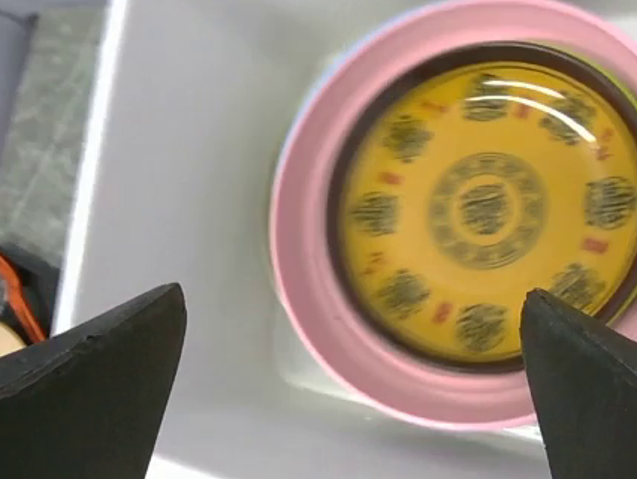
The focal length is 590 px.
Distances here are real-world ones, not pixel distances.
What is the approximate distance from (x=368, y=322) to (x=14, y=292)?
456 mm

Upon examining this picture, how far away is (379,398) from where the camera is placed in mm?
263

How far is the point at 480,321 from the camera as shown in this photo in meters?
0.256

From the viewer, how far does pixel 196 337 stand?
0.354 meters

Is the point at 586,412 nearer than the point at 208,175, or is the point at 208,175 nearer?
the point at 586,412

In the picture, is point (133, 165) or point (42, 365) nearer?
point (42, 365)

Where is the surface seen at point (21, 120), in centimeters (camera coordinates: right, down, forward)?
(-32.5, -13.1, 67.0)

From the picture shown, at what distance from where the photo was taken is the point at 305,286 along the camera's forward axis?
30.2cm

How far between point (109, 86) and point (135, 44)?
0.028 m

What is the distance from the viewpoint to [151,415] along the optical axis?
0.134m

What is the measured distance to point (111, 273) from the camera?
0.313 m

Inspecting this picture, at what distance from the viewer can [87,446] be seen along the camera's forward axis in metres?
0.106

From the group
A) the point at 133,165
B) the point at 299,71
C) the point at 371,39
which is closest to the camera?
the point at 371,39

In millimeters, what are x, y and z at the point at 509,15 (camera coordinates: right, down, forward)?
(88, -104, 263)

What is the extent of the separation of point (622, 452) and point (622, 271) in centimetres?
16.1

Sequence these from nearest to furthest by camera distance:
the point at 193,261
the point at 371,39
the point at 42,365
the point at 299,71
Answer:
the point at 42,365, the point at 371,39, the point at 193,261, the point at 299,71

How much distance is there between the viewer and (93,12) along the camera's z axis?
0.626 metres

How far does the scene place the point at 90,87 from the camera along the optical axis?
0.610m

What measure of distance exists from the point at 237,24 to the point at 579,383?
31.5 cm

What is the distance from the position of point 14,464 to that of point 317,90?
0.251 m

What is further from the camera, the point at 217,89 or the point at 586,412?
the point at 217,89

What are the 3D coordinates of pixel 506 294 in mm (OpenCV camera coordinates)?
(83, 24, 253)

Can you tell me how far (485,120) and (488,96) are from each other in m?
0.011
